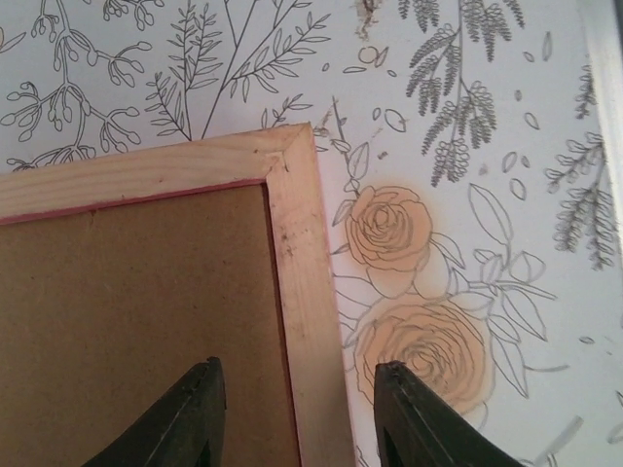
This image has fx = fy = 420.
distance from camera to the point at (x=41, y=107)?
144 mm
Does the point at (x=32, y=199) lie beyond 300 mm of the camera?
no
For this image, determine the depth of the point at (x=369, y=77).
136 mm
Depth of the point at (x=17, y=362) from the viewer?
126 mm
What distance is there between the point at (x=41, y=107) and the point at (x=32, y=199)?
42 mm
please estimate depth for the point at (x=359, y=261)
132 mm
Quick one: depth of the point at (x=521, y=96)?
132 mm
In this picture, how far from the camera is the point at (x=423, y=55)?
135 mm
